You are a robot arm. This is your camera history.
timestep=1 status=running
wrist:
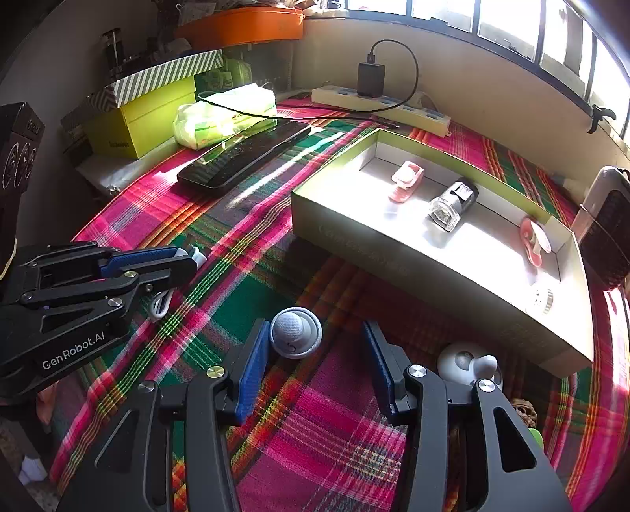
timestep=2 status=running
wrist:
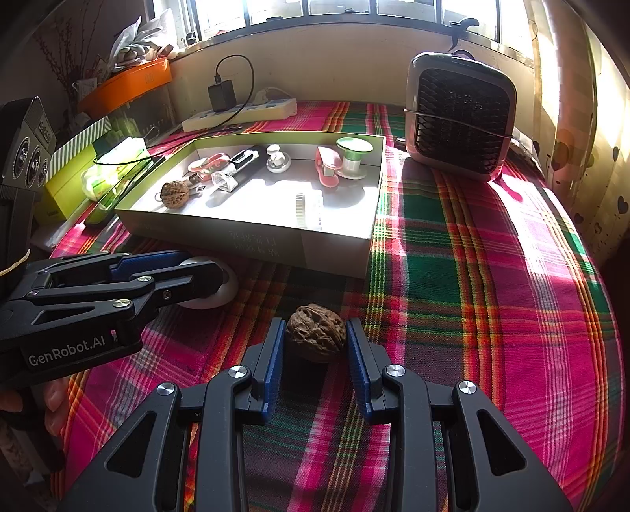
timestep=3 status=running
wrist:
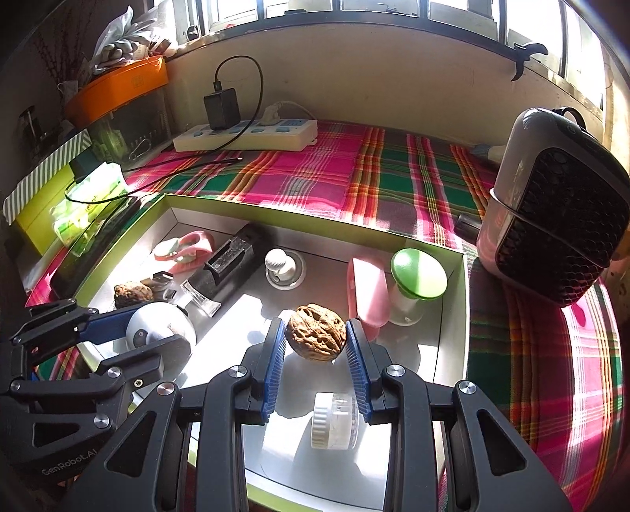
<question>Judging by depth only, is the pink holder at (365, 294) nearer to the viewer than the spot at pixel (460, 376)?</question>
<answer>No</answer>
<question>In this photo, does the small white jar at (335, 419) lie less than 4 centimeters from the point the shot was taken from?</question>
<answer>No</answer>
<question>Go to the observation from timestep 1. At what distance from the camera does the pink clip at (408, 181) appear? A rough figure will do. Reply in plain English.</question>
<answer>About 18 centimeters.</answer>
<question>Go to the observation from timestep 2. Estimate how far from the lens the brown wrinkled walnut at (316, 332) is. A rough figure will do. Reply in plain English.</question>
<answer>Around 11 centimeters.</answer>
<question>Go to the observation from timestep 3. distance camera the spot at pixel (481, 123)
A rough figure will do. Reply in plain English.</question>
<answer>28 centimeters.</answer>
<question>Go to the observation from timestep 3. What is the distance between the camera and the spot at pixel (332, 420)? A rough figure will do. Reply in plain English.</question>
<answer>8 centimeters.</answer>
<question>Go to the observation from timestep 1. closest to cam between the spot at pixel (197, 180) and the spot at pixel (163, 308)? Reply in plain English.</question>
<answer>I'd say the spot at pixel (163, 308).</answer>
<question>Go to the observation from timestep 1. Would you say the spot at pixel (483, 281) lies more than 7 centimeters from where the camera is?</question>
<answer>Yes</answer>
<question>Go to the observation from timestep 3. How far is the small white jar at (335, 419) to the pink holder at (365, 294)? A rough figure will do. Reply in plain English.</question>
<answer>Approximately 6 centimeters.</answer>
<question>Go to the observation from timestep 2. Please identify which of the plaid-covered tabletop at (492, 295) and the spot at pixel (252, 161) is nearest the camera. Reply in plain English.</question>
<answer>The plaid-covered tabletop at (492, 295), by the look of it.</answer>
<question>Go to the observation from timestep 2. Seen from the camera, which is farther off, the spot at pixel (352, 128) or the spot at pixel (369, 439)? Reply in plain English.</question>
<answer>The spot at pixel (352, 128) is farther.</answer>
